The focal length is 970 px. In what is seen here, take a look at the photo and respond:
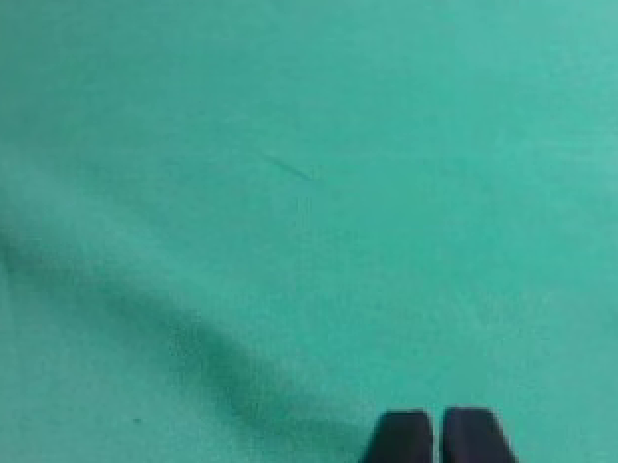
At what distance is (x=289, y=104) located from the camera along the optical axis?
14.17 inches

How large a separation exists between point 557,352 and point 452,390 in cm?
3.4

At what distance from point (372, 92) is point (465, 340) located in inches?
4.74

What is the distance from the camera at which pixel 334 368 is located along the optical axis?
27.3 centimetres

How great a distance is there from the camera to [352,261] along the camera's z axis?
302 mm

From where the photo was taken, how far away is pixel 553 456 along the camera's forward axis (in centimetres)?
25.4

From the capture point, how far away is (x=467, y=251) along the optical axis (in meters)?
0.304

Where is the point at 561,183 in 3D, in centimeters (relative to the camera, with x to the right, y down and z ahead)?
(8.6, -1.6, 32.6)

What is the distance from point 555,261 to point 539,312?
2.2 centimetres

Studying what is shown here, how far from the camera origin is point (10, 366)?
0.278 m

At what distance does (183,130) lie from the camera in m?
0.349

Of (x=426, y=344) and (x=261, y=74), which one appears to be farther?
(x=261, y=74)

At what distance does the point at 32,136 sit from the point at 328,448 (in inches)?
6.27

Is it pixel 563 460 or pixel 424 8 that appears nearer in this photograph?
pixel 563 460

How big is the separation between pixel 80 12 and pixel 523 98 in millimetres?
180

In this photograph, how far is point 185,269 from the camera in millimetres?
300

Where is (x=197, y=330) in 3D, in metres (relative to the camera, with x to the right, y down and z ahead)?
(-0.031, 0.028, 0.283)

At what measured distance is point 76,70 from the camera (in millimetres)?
373

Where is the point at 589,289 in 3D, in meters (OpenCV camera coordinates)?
(0.086, 0.018, 0.293)

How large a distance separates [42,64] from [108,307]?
0.125m
